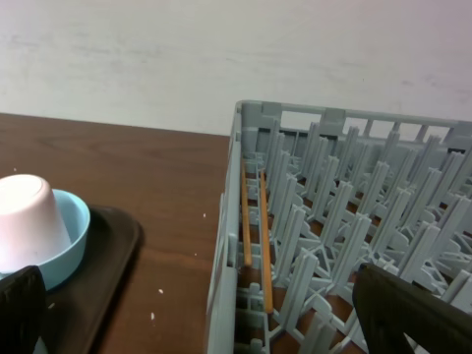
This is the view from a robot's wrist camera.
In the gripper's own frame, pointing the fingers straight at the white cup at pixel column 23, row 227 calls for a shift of 0.135 m left and 0.071 m down.
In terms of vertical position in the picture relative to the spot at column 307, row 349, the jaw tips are further up.
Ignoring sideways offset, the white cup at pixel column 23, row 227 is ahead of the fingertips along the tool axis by 0.139 m.
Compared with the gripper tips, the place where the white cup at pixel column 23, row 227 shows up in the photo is higher.
